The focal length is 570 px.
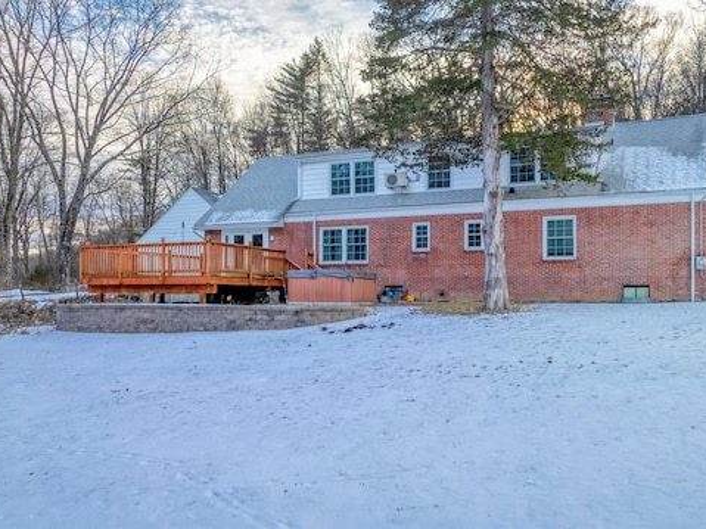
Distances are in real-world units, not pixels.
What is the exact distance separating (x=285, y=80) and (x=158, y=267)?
77.3ft

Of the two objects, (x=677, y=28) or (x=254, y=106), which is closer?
(x=677, y=28)

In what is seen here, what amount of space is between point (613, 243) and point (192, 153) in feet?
94.6

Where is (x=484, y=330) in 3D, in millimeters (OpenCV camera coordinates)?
(2314, 1170, 10003)

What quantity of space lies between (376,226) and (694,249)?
8755 mm

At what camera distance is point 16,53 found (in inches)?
1010

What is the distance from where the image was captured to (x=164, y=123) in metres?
28.4

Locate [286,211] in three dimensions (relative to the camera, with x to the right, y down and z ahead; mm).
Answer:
(-2246, -1798, 19271)

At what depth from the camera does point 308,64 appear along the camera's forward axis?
1393 inches

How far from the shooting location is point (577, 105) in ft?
43.2

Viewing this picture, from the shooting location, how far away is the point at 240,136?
37569mm

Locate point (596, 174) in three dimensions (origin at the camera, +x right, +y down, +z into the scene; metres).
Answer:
(6.24, -2.31, 14.52)

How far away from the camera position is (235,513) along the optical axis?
12.3 feet

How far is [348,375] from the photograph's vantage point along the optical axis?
24.7ft

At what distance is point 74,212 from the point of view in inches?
1062

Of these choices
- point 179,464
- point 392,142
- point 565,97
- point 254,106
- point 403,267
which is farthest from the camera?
point 254,106

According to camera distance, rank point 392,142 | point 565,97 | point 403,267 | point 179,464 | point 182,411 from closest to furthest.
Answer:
point 179,464 → point 182,411 → point 565,97 → point 392,142 → point 403,267

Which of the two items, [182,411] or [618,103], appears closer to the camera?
[182,411]

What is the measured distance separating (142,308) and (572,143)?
1113cm

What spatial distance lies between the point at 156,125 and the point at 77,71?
4370mm

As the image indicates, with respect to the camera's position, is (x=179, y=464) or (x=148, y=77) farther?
(x=148, y=77)

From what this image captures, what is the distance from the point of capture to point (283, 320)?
12741 mm

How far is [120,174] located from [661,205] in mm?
30788
